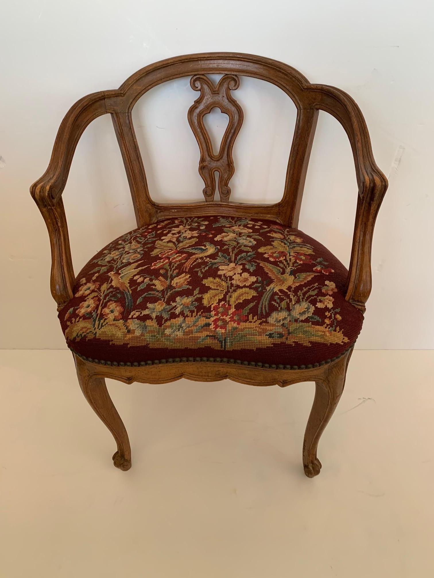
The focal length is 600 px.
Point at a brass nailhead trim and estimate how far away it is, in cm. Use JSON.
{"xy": [206, 359], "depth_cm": 100.0}
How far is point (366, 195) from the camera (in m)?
0.967
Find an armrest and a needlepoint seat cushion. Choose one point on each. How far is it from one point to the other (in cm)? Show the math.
Armrest: pixel (364, 181), depth ≈ 96.3 cm
Needlepoint seat cushion: pixel (211, 297), depth ≈ 99.3 cm
Gap across the image ≈ 30.7 cm
Depth gap = 99.3 - 96.3 = 3.0 cm
Straight-line distance = sqrt(gap across the image^2 + depth gap^2) = sqrt(30.7^2 + 3.0^2) = 30.8 cm
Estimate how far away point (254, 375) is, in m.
1.021
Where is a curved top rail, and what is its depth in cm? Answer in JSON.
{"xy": [214, 67], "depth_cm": 120.7}
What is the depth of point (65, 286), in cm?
105.4
